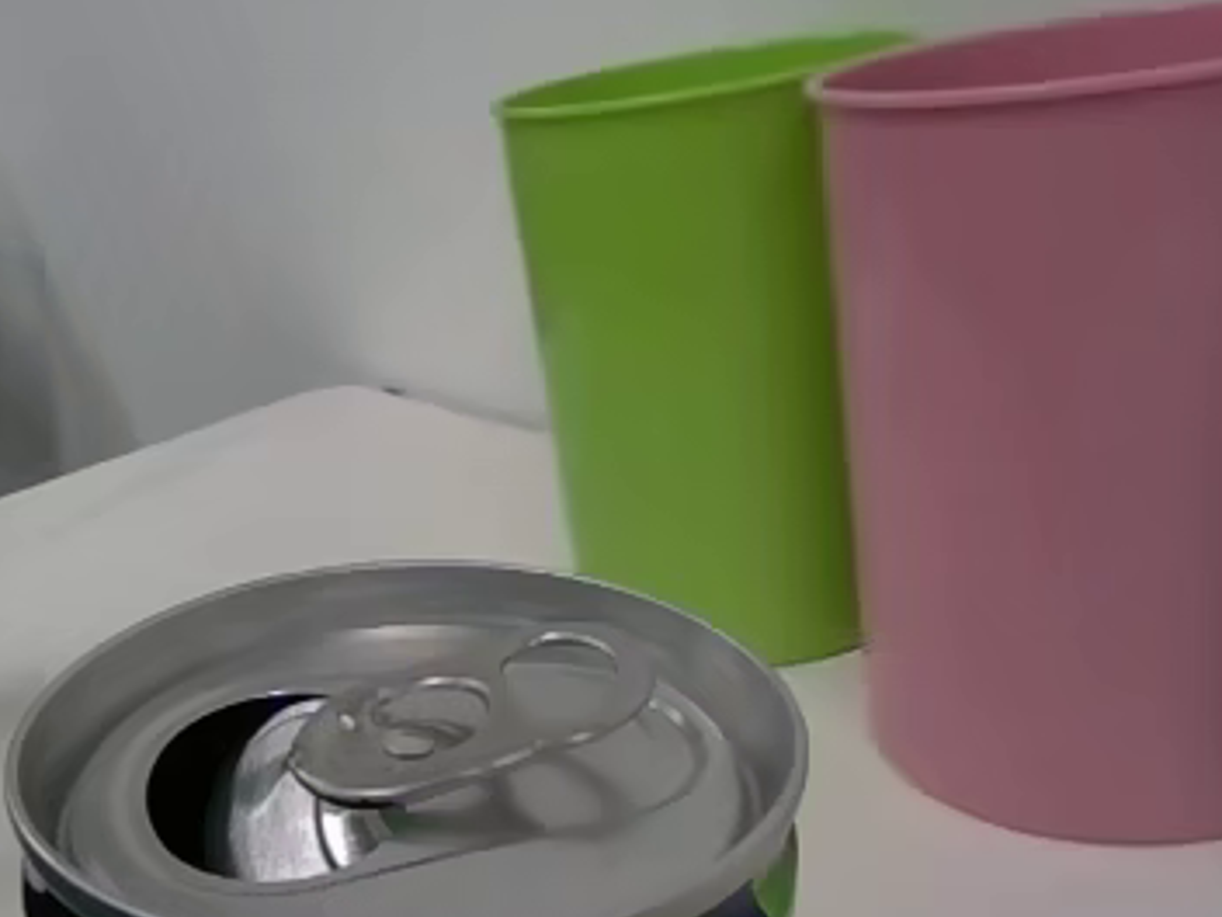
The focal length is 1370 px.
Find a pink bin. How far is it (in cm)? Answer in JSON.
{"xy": [1057, 307], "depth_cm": 34.6}
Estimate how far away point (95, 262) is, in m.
1.451
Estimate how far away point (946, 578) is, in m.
0.404
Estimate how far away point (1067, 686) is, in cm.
39.1
